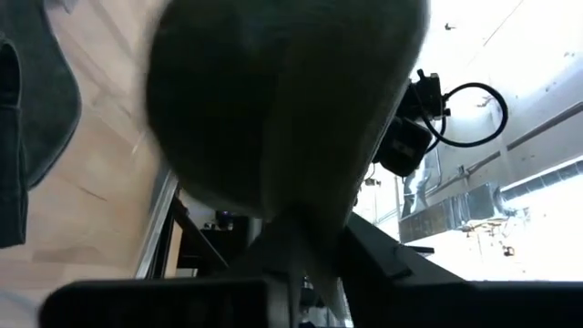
distance camera the point at (183,34)
Answer in centimeters. Reply in plain English. Answer: 11.1 cm, roughly.
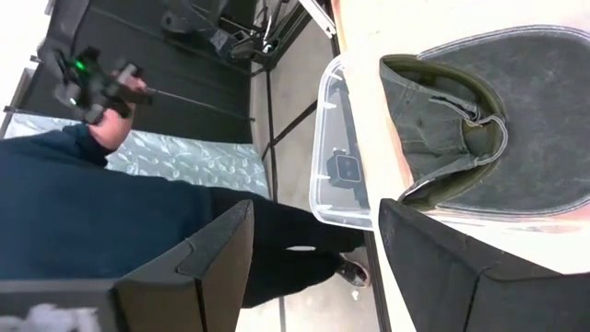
distance camera the point at (233,98)
Answer in centimeters. Reply in plain English. Answer: 292.1 cm, roughly.
